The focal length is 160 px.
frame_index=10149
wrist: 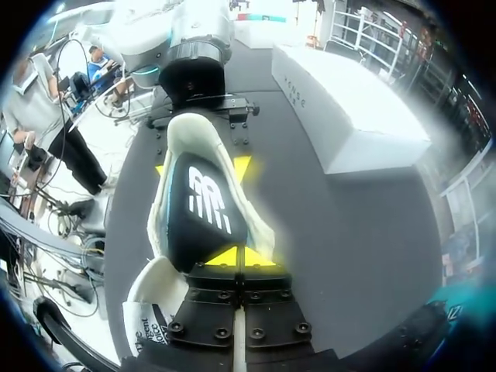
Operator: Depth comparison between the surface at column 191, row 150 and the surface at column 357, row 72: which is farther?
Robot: Farther: the surface at column 357, row 72
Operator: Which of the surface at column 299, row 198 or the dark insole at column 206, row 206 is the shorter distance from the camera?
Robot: Looks like the dark insole at column 206, row 206.
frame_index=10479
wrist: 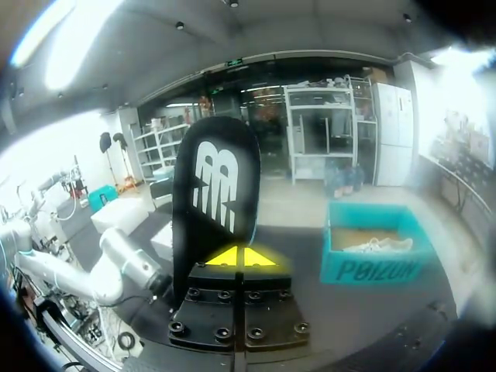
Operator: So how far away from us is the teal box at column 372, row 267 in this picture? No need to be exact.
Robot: Close to 326 mm.
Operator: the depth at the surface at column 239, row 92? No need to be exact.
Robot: Looks like 3046 mm.
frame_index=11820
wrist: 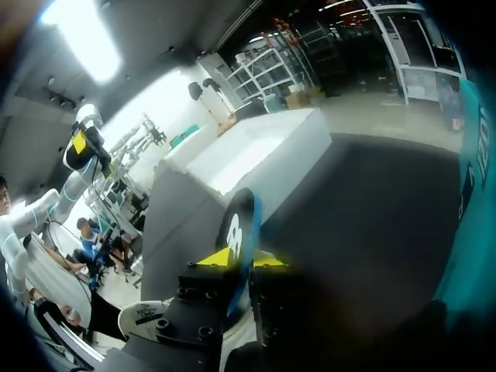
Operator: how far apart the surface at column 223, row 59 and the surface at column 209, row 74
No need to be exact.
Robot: It comes to 810 mm.
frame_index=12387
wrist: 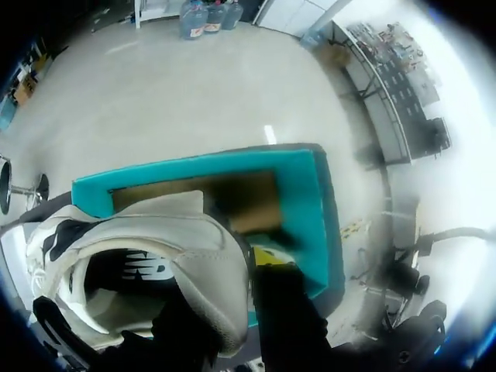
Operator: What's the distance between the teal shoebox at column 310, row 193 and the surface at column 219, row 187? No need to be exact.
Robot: About 192 mm, straight-line.
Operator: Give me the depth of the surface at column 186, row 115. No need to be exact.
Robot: I'd estimate 1131 mm.
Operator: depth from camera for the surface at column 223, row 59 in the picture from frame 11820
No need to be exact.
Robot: 3954 mm, roughly.
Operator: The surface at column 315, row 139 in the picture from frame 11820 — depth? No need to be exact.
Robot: Close to 319 mm.
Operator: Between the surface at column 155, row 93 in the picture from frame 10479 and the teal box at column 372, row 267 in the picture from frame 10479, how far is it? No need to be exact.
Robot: Estimated: 4965 mm.
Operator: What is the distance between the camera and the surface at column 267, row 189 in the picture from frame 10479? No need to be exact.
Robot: The depth is 2991 mm.
